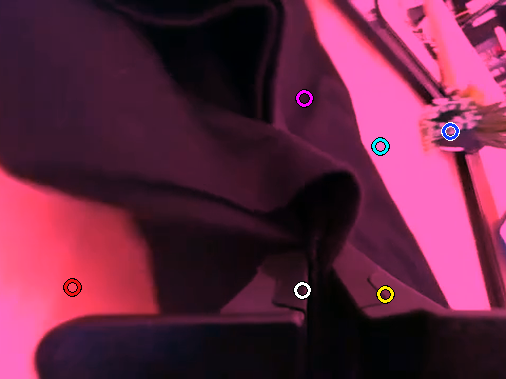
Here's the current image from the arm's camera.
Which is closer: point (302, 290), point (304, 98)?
Point (302, 290)
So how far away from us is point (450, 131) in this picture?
49.5 cm
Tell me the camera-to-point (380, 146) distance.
39.6 cm
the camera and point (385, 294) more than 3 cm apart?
Yes
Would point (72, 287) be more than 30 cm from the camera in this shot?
No
